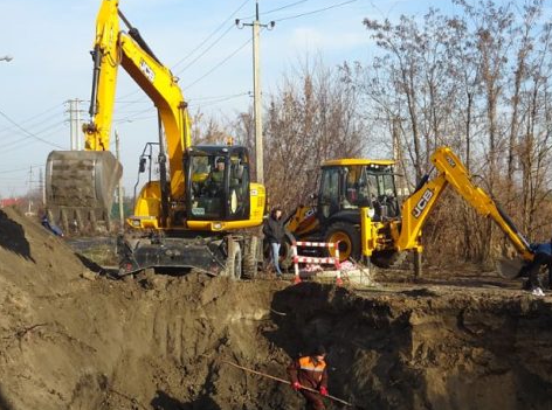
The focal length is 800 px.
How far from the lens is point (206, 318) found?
508 inches

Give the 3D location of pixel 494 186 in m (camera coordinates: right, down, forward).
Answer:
(5.95, -0.51, 21.60)

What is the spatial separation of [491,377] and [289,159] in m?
23.6

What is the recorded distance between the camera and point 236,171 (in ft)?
50.1

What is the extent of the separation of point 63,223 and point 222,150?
385 centimetres

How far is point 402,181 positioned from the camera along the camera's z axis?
85.3ft

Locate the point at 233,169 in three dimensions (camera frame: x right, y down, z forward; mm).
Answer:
(-808, -666, 15251)

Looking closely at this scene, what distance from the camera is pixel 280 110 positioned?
1354 inches

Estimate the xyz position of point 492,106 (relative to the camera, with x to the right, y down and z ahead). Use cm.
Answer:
(613, -278, 2235)

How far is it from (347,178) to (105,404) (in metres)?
10.7

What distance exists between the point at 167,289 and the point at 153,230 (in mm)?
2503

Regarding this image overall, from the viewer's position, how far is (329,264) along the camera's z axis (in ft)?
60.1

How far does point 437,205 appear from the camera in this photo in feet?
73.5

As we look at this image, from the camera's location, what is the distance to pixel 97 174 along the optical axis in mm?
10806

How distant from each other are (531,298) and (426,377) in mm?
1877

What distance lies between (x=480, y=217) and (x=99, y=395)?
44.8ft

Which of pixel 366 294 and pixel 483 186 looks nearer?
pixel 366 294

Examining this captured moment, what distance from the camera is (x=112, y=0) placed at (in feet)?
43.9

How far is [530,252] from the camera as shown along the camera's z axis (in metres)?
15.8

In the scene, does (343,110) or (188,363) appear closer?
(188,363)

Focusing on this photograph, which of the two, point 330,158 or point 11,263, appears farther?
point 330,158

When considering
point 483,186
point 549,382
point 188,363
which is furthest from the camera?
point 483,186

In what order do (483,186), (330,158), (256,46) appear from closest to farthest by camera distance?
(483,186)
(256,46)
(330,158)
